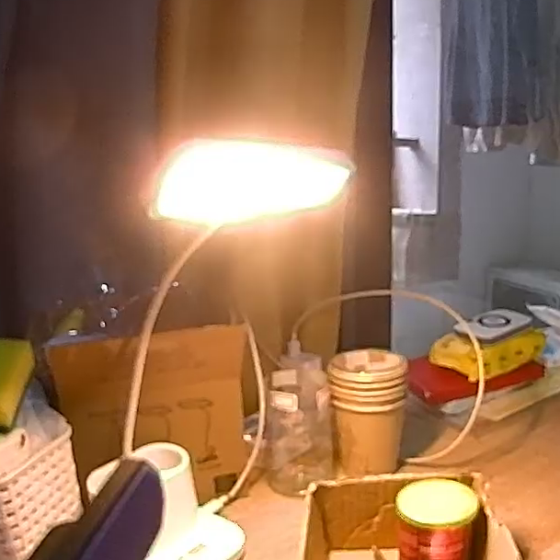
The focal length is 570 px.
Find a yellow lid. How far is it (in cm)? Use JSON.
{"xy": [428, 503], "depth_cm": 37.2}
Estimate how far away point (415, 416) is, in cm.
66.0
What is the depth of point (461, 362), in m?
0.677
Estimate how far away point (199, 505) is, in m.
0.470
